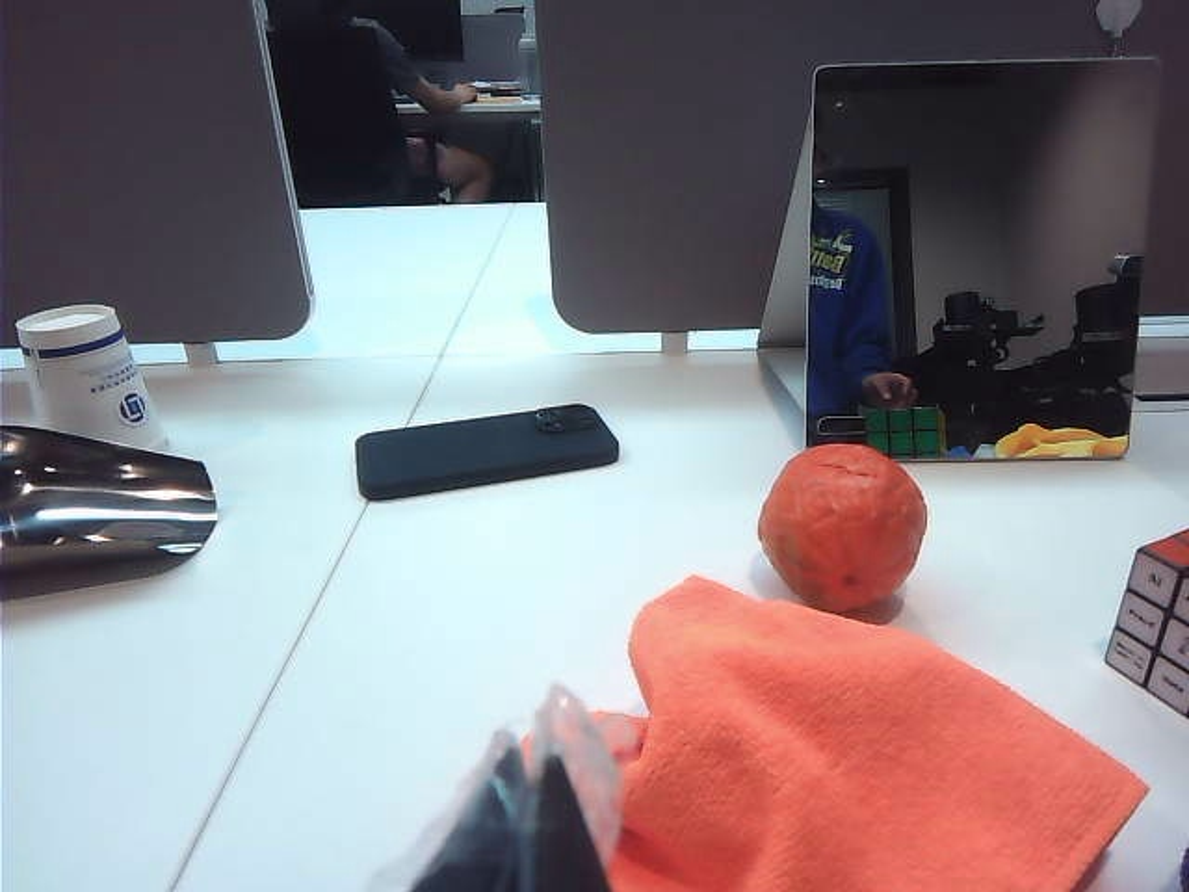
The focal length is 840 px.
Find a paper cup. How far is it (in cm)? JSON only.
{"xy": [88, 380], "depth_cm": 51.1}
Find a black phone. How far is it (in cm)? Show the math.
Pixel: (487, 450)
Edge pixels: (357, 469), (612, 432)
Size in pixels = √((612 - 357)² + (469 - 432)²) = 258 px
Physical size ≈ 16.2 cm
Depth = focal length × physical size / size in pixels = 840 × 16.2 / 258 = 52.7 cm
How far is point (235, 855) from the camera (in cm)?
28.1
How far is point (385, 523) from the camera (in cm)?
47.4
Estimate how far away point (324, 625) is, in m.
0.39
